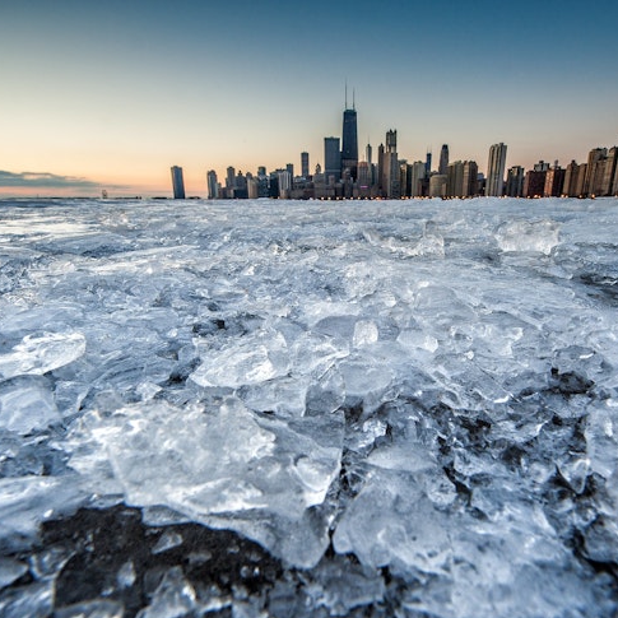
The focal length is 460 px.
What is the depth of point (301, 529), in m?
0.421
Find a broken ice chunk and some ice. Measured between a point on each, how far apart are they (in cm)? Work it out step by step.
Broken ice chunk: at (213, 460), depth: about 47.5 cm
Ice: at (22, 358), depth: about 70.3 cm
Gap across the image: about 37.4 cm
Depth gap = 70.3 - 47.5 = 22.8 cm
Straight-line distance = sqrt(gap across the image^2 + depth gap^2) = sqrt(37.4^2 + 22.8^2) = 43.8 cm
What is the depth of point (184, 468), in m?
0.470
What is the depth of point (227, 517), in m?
0.432
